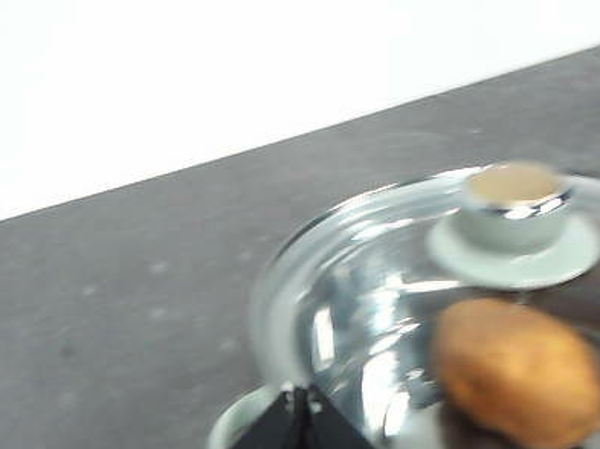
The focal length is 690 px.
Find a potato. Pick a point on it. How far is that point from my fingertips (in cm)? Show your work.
Where the fingertips would meet: pixel (301, 408), depth ≈ 13.3 cm
Potato: pixel (515, 367), depth ≈ 33.6 cm
Forward = object depth − fingertip depth = 33.6 − 13.3 = 20.3 cm
Right of the fingertips ≈ 10.3 cm
Down from the fingertips ≈ 2.1 cm
Straight-line distance = √(forward² + right² + down²) = √(20.3² + 10.3² + 2.1²) = 22.9 cm
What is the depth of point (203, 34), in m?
0.748
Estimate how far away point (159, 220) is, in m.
0.702
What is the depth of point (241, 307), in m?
0.563
